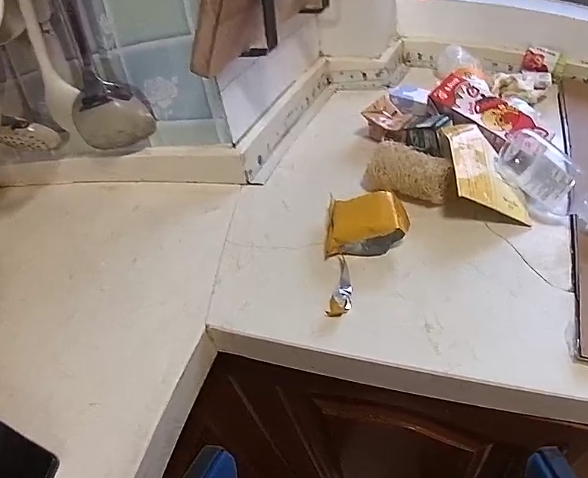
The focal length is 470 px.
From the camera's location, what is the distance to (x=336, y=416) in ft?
1.53

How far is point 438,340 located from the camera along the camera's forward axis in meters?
0.34

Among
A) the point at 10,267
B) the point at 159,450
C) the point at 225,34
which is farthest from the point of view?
the point at 10,267

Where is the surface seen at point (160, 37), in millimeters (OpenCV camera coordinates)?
(-145, -214, 451)

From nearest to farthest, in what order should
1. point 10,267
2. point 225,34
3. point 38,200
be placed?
point 225,34 → point 10,267 → point 38,200

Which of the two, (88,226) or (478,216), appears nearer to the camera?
(478,216)

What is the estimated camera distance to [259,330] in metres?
0.38

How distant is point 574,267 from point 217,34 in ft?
1.25

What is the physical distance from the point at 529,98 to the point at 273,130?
1.127 feet

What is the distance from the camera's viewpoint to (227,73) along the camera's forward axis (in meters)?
0.48

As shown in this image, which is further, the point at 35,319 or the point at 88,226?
the point at 88,226

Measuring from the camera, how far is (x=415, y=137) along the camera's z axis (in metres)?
0.51

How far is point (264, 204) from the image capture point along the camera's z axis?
1.655 ft

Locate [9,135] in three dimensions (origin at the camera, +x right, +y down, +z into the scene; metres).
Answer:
(-0.395, -0.159, 0.554)

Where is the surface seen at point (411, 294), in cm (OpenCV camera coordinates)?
(9.7, 4.5, 38.2)

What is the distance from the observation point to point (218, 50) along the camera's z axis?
40.9cm

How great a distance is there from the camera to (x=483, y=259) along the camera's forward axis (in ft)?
1.30

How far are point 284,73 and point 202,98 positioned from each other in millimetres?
157

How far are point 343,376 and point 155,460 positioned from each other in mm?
170

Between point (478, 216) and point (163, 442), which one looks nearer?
point (163, 442)

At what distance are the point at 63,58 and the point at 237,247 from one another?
30.9 centimetres

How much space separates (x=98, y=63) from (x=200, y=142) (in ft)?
0.53

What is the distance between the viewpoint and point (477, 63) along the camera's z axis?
0.64m
